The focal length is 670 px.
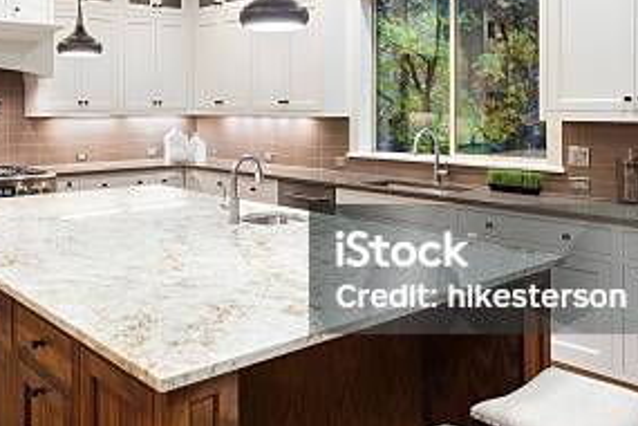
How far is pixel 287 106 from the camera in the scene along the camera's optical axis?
17.6 feet

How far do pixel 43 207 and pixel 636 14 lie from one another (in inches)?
122

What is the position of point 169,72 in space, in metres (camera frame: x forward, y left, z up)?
(6.04, 1.40, 1.31)

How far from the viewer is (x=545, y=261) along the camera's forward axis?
242cm

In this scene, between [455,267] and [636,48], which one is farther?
[636,48]

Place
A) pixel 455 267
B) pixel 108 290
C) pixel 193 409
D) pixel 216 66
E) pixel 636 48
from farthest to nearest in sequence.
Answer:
1. pixel 216 66
2. pixel 636 48
3. pixel 455 267
4. pixel 108 290
5. pixel 193 409

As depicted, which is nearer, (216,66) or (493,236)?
(493,236)

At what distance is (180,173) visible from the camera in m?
6.07

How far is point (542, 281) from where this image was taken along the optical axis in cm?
255

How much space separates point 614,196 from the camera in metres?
4.11

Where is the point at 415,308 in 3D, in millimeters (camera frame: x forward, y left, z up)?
(1862, -232, -235)

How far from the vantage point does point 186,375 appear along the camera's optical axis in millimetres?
1355

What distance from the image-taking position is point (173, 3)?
6026 mm

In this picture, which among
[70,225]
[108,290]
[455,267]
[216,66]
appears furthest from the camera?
[216,66]

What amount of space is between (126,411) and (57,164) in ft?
14.9

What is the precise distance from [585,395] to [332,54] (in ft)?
11.4

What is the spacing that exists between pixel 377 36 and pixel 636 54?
2036mm

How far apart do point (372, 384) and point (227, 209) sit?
3.65 feet

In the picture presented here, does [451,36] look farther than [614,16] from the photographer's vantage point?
Yes

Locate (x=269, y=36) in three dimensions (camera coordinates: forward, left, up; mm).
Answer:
(5404, 405, 1451)

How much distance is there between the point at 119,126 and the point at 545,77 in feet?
12.2

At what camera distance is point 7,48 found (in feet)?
15.6

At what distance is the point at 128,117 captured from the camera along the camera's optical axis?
601cm
